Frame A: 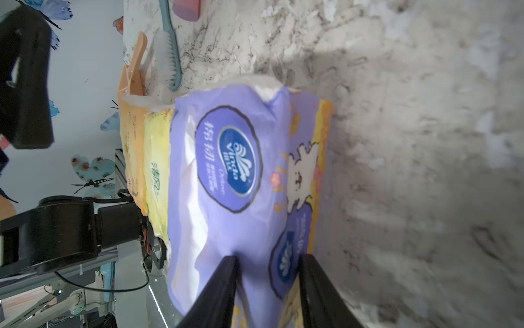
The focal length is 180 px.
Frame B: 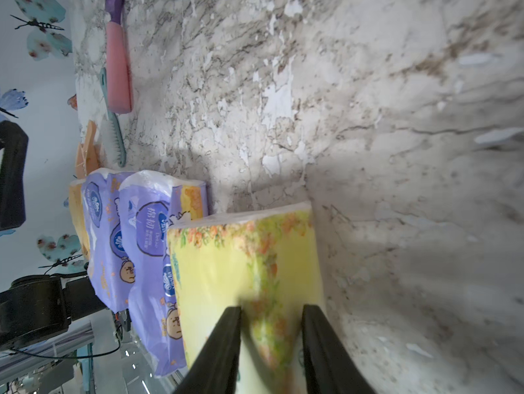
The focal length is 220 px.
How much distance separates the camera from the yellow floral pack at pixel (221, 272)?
Around 96 mm.
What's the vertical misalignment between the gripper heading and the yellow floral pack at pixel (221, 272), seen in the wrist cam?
That's 17 mm up, gripper frame.
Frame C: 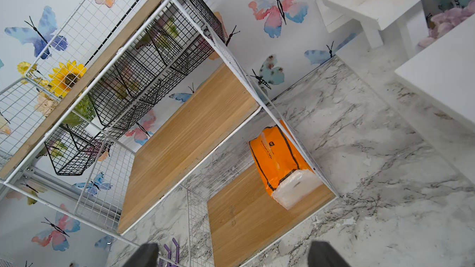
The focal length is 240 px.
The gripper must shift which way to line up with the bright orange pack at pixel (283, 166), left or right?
Right, as far as I can tell.
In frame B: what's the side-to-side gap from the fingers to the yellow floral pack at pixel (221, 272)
Estimate: 20 mm left.
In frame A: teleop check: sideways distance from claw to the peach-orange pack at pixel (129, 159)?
162 mm left, more or less.
